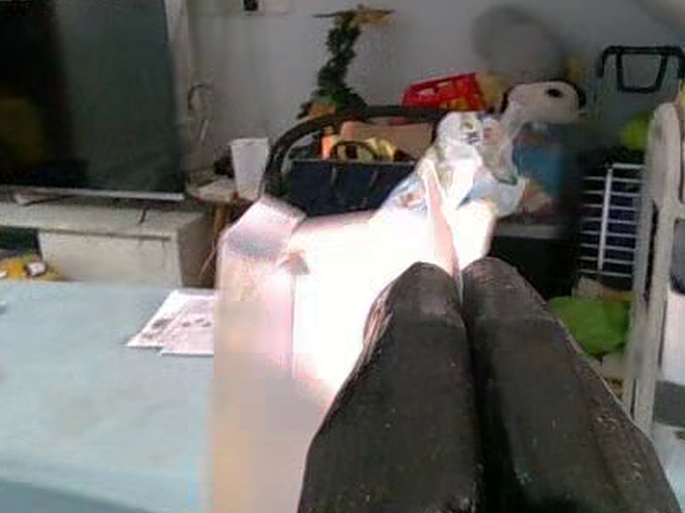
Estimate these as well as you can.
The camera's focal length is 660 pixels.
Pixel (318, 284) is how far from pixel (648, 206) in centimetres? No need to be exact.

130

how far between pixel (303, 340) and pixel (674, 282)
Use centimetres. No need to be exact.

120

How far does the camera sit from pixel (674, 282) in centimetres? No need to be exact.

115

